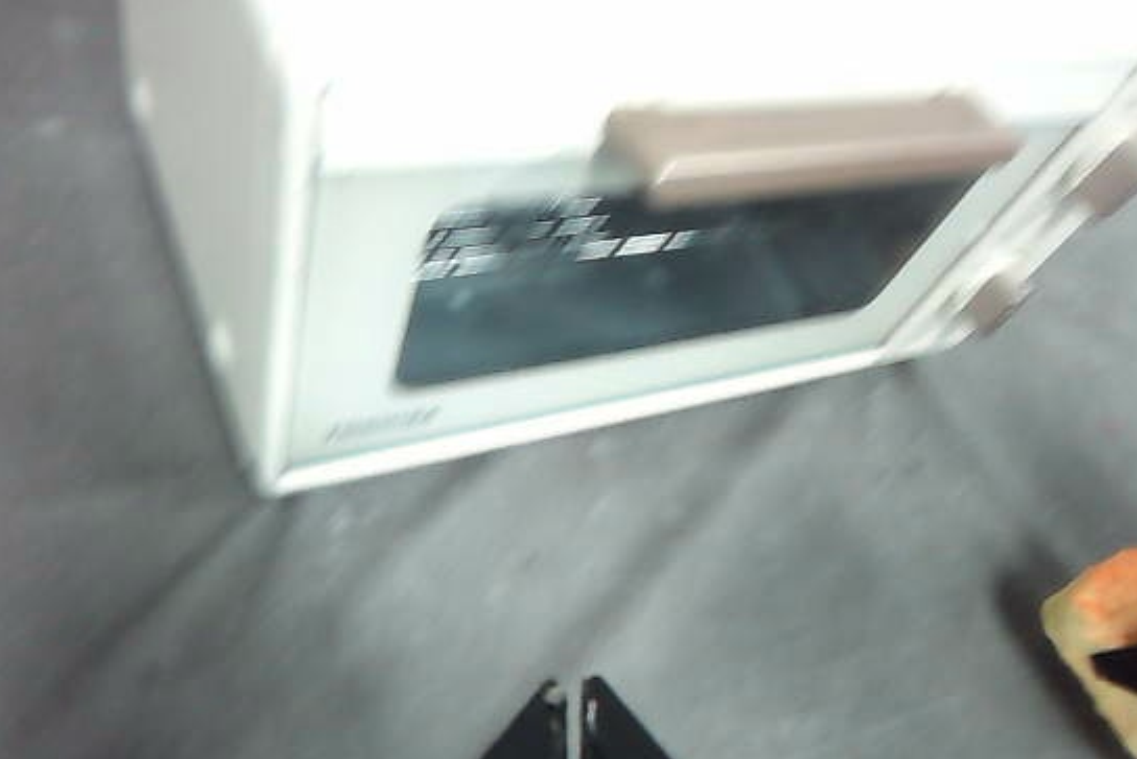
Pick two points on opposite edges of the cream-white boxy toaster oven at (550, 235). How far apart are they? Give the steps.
Physical size: about 38.5 cm
Opposite edges: (172, 235), (1069, 235)
Apparent size = 1069 - 172 = 897 px
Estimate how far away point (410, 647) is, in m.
0.355
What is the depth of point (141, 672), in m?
0.322
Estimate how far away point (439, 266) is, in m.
0.274
